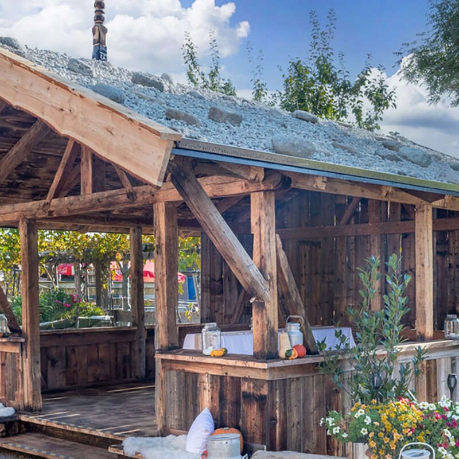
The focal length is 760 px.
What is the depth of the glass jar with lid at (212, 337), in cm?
591.8
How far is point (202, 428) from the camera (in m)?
5.539
